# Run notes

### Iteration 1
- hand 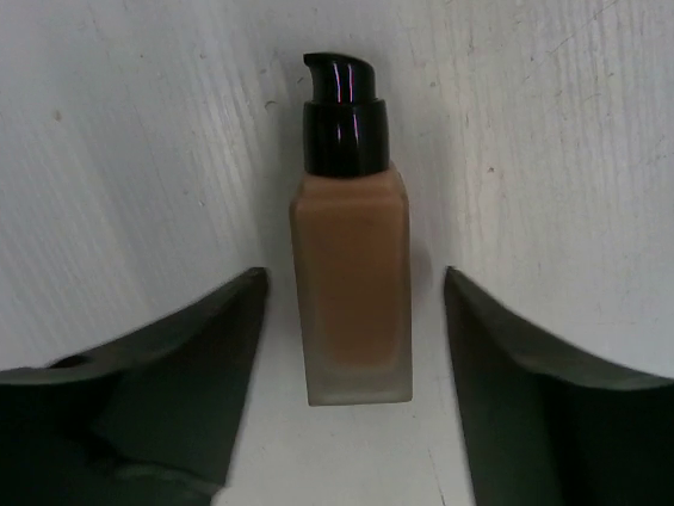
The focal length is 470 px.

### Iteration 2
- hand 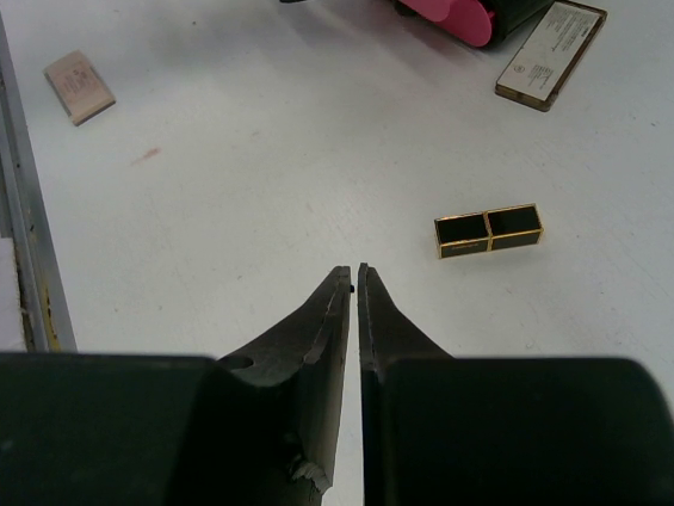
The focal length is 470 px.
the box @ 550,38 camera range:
429 mm
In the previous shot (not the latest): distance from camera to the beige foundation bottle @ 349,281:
126 mm
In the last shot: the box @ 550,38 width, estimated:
50 mm
